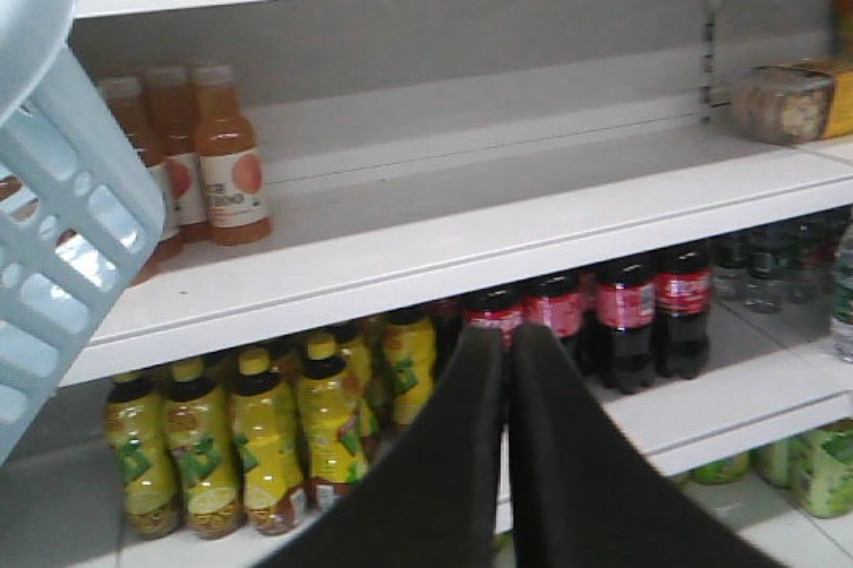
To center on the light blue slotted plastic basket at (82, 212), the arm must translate left.
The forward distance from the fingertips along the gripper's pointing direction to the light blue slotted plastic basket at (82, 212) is 120 mm.
